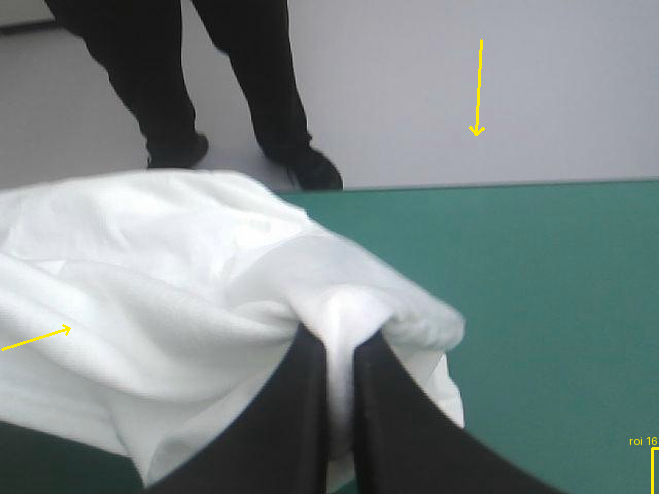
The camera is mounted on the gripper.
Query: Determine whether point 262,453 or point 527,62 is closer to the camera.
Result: Point 262,453, by the look of it.
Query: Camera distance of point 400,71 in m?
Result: The depth is 1.57 m.
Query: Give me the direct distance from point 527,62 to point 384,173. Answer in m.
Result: 0.59 m or so.
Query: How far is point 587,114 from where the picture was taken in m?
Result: Somewhere near 1.42 m.
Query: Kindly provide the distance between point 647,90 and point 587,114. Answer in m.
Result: Roughly 0.20 m.
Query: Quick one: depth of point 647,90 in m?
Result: I'd say 1.45 m.
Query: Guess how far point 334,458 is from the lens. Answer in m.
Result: The depth is 0.11 m.
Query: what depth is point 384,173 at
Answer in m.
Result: About 1.39 m from the camera.
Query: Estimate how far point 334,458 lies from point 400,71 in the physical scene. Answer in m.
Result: Around 1.57 m.
